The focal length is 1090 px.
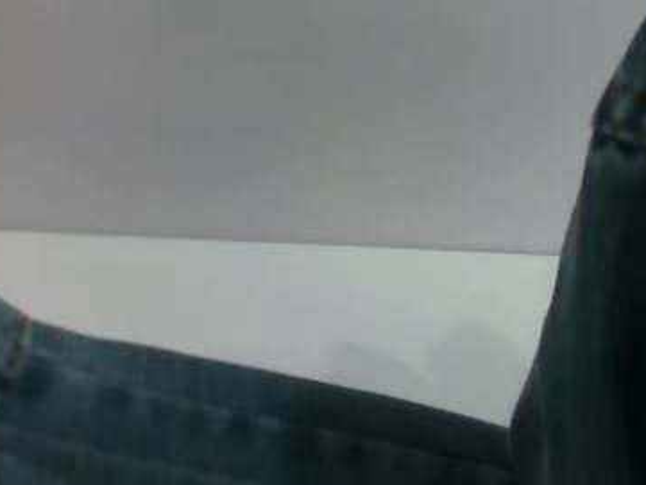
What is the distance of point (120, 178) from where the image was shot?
0.355 metres

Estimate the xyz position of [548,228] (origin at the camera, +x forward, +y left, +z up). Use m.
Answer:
(0.441, -0.091, 0.006)

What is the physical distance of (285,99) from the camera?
35.6cm

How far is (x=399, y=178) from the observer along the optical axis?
39.6 cm

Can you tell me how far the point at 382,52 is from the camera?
35.6 cm

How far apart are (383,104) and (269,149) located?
42mm

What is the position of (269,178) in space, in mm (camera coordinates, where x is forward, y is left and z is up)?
(375, 19, 22)

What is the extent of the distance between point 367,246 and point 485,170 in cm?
5.3

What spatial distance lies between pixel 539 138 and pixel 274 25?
123mm

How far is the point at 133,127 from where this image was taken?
344mm

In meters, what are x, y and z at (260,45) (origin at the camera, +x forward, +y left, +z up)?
(0.339, 0.020, 0.062)

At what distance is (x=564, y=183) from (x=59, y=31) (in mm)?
209

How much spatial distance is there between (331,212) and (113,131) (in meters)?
0.090

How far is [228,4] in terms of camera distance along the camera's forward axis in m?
0.326

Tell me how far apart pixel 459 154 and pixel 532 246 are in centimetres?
6.8

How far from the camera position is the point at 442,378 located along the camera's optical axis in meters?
0.360

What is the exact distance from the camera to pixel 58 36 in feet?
1.035

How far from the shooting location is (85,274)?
1.139 feet
